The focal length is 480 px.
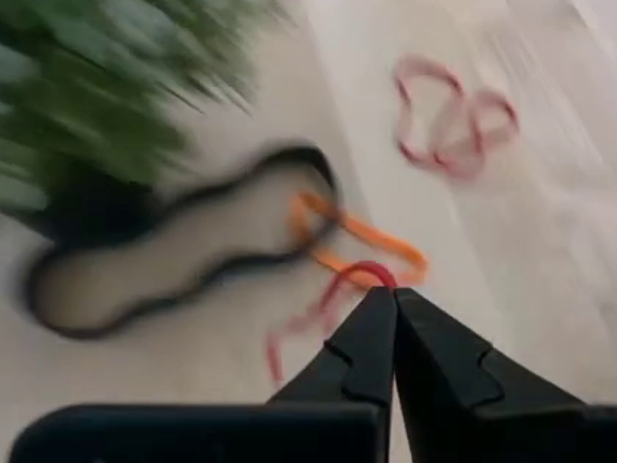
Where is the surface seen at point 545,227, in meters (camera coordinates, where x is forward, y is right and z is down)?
(0.232, 0.120, -0.002)

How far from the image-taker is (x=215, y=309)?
212mm

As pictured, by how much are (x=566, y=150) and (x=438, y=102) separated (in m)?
0.08

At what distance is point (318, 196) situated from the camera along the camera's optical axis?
23.9 cm

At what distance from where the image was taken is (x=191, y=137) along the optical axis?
25.9 centimetres

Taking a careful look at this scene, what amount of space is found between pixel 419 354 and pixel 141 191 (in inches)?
7.35

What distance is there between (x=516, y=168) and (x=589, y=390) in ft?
0.38

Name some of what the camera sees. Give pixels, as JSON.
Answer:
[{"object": "red rubber band", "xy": [319, 318]}]

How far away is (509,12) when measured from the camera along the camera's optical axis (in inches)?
12.32

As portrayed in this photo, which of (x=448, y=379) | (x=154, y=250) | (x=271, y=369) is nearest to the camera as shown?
(x=448, y=379)

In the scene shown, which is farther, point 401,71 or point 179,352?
point 401,71

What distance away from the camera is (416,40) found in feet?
0.98

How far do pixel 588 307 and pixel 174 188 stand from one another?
207 millimetres

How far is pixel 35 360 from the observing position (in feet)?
0.66

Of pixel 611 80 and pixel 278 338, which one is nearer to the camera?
pixel 278 338

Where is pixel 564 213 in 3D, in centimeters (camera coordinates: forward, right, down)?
(23.5, 13.3, -0.9)

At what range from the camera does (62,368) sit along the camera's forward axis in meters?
0.20

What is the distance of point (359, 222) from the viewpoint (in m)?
0.23
